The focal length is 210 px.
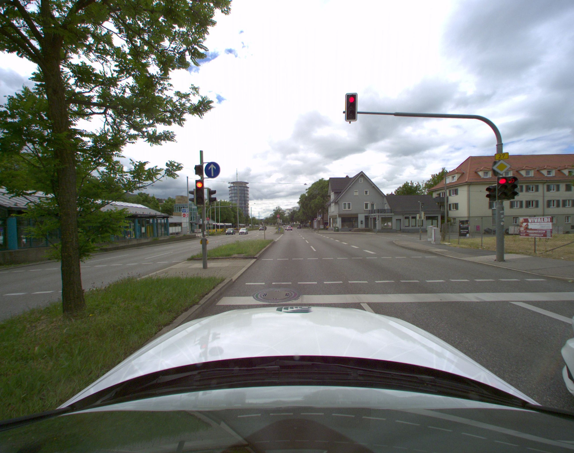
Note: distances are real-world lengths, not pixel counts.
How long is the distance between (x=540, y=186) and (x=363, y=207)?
3163 cm

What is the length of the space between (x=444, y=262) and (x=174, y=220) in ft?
194

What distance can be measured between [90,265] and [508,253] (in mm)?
19285

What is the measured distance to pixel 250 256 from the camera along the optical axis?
32.7 feet

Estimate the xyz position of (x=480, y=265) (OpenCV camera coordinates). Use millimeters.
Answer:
(7023, 1461, 7958)

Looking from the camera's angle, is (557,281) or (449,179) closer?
(557,281)

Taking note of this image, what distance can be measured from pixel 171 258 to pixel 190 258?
84.3 inches

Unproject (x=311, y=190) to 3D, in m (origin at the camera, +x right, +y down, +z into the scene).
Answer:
(5.96, -9.91, 61.54)

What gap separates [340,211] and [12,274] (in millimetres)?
41252

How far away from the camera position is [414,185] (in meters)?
49.5

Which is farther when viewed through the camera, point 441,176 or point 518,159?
point 441,176

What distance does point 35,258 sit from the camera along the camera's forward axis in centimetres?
1223

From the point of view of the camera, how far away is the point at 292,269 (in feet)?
25.0

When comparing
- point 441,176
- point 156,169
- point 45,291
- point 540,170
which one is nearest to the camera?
point 156,169

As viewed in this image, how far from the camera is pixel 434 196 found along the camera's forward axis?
159 ft

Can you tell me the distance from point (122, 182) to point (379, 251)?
12.0 m

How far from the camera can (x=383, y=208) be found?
3932 centimetres

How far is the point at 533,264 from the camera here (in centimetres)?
742

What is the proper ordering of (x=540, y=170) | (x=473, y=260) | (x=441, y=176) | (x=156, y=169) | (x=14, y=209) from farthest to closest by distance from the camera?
(x=441, y=176) → (x=540, y=170) → (x=14, y=209) → (x=473, y=260) → (x=156, y=169)

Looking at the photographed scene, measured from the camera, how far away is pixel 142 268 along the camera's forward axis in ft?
28.0

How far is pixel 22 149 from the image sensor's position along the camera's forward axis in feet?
8.90

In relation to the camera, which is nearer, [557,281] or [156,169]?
[156,169]

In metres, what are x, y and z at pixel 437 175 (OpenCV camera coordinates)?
(37.64, -12.56, 55.34)
